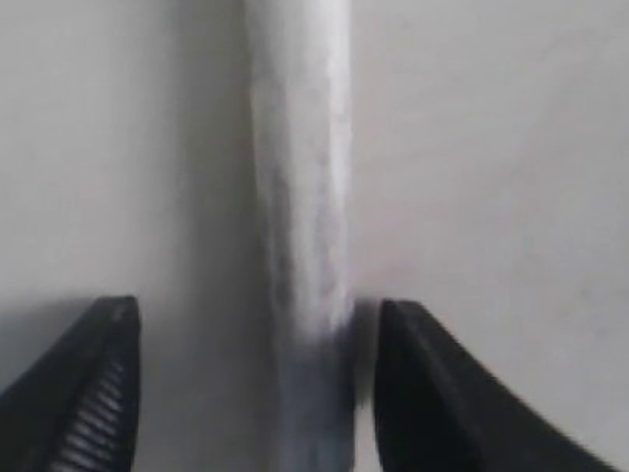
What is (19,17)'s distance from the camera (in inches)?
4.08

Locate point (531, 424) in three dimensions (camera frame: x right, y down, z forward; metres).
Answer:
(0.023, 0.020, 0.088)

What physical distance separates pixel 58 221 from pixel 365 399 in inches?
2.32

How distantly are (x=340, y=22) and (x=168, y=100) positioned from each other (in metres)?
0.027

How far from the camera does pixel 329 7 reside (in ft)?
0.346

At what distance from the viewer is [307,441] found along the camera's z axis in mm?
125

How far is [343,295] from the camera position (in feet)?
0.396

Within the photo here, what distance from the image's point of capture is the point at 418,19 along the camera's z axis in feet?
0.357

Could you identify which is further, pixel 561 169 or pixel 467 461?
pixel 561 169

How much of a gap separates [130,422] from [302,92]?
2.11 inches

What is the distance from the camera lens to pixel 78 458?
8.7 cm

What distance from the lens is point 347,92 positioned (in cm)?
11.1

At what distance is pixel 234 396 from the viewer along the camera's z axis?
0.437 feet

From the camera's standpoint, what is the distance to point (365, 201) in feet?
0.394

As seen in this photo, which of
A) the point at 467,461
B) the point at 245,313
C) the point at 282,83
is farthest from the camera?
the point at 245,313

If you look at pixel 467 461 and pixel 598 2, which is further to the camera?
pixel 598 2

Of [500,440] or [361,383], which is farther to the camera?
[361,383]

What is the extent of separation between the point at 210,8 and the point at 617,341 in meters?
0.086

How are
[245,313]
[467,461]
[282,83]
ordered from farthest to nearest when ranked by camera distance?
[245,313], [282,83], [467,461]

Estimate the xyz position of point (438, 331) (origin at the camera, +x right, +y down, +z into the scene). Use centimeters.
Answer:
(1.7, 1.3, 10.9)

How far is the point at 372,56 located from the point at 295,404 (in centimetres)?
5.5

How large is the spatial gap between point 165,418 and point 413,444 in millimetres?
49

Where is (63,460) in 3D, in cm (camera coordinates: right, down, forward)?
(-2.6, 2.3, 8.0)
